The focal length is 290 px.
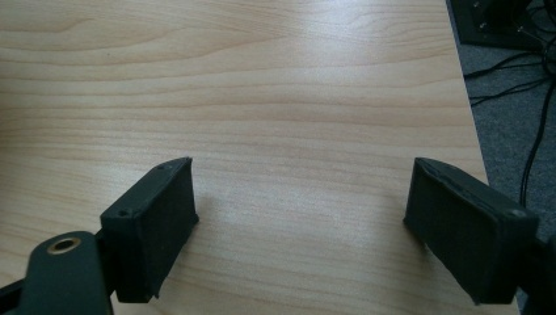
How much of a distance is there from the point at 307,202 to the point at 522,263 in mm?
62

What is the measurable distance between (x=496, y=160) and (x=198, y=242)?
1.08 meters

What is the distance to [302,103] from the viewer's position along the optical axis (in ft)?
0.43

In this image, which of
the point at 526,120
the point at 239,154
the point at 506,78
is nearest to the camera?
the point at 239,154

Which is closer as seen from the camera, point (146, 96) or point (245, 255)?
point (245, 255)

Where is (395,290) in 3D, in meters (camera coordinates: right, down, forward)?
(0.038, 0.044, 0.093)

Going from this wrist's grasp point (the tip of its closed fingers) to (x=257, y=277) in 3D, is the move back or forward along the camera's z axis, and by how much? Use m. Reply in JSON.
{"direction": "back", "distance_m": 0.018}

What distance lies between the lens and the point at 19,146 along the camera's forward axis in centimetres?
11.9

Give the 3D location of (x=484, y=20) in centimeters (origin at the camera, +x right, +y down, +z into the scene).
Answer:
(87.9, -58.0, 120.0)

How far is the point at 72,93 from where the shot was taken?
13.2 centimetres

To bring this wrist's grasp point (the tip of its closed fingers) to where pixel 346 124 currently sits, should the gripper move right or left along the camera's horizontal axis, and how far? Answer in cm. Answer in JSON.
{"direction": "right", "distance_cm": 2.1}

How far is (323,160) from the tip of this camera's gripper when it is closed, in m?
0.01

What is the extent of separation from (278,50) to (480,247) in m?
0.12

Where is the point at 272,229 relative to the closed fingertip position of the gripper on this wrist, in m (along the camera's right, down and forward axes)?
(-0.011, 0.019, -0.010)

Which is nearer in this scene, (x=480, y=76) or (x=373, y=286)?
(x=373, y=286)

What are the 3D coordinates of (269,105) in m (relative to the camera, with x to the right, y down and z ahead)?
(-0.004, -0.023, 0.129)

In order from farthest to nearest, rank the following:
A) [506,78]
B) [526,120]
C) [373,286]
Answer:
[506,78] > [526,120] > [373,286]

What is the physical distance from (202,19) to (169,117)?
68mm

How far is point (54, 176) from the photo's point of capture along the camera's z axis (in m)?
0.11

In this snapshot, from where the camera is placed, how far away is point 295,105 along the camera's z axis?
5.08 inches

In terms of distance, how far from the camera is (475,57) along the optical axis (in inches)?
44.28

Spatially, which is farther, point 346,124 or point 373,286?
point 346,124

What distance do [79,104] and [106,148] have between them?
31 millimetres

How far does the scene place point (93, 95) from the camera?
0.13m

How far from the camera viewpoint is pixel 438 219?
0.246ft

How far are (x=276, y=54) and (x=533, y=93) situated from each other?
1.30 meters

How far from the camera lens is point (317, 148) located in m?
0.12
